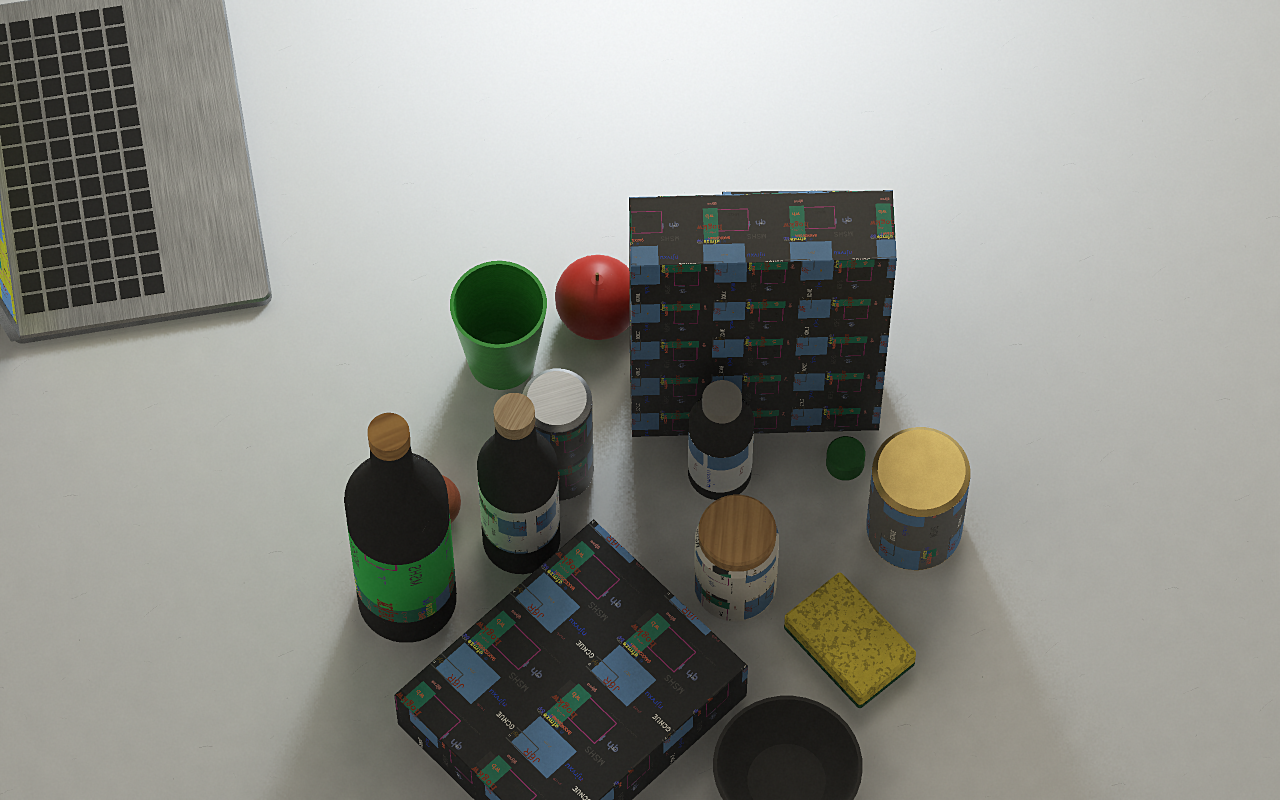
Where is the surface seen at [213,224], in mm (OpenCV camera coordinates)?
(-338, -139, 3821)

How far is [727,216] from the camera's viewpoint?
3.505 meters

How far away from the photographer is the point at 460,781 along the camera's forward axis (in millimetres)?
3620

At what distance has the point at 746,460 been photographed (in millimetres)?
3687

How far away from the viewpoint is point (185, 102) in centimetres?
386.7

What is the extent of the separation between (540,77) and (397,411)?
317mm

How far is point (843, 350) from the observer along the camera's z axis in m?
3.625

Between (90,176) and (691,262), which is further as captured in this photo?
(90,176)

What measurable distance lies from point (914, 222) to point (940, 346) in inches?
4.37

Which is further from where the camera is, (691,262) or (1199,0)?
(1199,0)

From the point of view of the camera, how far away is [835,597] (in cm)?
367.0

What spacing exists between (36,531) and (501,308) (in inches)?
15.71

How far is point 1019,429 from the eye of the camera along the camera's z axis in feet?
12.326

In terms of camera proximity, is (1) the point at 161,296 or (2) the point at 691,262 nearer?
(2) the point at 691,262

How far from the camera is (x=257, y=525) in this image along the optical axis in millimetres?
3723

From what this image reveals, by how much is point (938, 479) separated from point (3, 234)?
30.38 inches

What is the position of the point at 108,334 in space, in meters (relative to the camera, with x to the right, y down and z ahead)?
(-0.418, -0.051, 3.793)

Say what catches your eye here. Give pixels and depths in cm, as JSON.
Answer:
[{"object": "cylinder", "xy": [845, 458], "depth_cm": 372.4}, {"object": "bottle", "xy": [518, 490], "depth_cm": 357.2}]
